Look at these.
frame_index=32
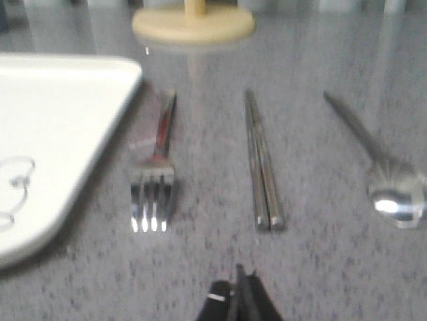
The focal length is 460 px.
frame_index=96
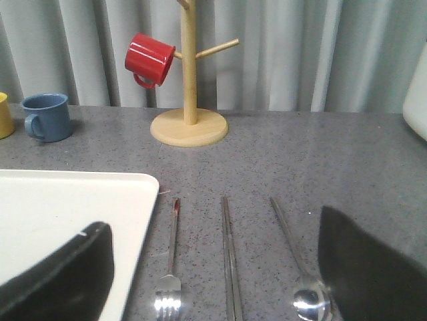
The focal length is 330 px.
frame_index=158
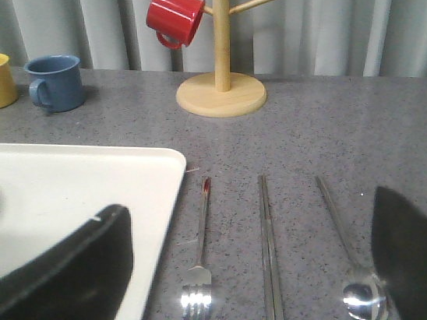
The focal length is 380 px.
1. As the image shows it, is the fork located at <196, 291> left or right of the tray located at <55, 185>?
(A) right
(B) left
(A)
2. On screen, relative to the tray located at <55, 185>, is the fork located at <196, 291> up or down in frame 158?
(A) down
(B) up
(A)
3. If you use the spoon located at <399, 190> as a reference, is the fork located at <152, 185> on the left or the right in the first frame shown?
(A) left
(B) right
(A)
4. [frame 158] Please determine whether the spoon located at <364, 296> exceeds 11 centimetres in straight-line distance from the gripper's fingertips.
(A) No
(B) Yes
(B)
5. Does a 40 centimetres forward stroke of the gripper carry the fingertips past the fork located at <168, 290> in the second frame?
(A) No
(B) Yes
(B)
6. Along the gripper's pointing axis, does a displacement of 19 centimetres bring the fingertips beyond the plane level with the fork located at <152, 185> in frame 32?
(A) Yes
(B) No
(A)
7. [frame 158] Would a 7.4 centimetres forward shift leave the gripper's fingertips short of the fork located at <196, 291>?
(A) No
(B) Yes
(B)
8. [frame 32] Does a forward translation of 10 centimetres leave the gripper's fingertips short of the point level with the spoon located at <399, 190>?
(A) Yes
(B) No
(A)
